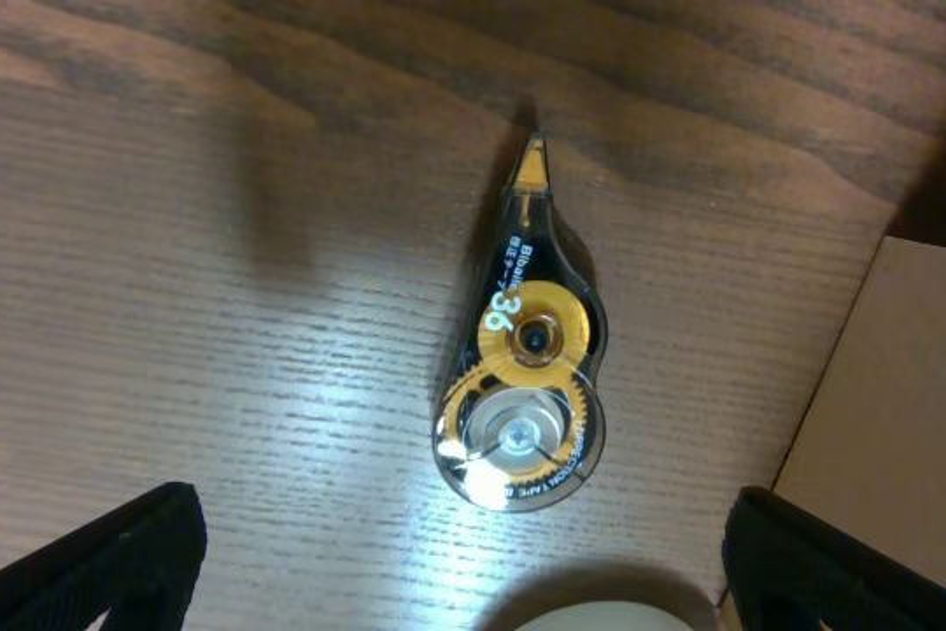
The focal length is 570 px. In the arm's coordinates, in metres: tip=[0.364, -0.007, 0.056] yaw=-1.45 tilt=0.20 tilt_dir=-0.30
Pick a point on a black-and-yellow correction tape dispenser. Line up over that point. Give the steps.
Black-and-yellow correction tape dispenser: at (519, 423)
Going straight down, the gripper lands at: (438, 375)
Offset right in the image ~ 0.021 m
Offset up in the image ~ -0.010 m
Image right, in the arm's axes = (cos(yaw), sin(yaw)) = (cos(-1.45), sin(-1.45)) = (0.121, -0.993)
Image up, in the arm's axes = (-sin(yaw), cos(yaw)) = (0.993, 0.121)
Move = offset right * image right + offset up * image up = 0.021 * (0.121, -0.993) + (-0.010) * (0.993, 0.121) = (-0.007, -0.022) m
New position = tip + move = (0.364, -0.007) + (-0.007, -0.022) = (0.357, -0.029) m
Length of the move = sqrt((-0.007)**2 + (-0.022)**2) = 0.023 m
Lined up before moving (within 0.02 m)? 0.023 >= 0.02, so no
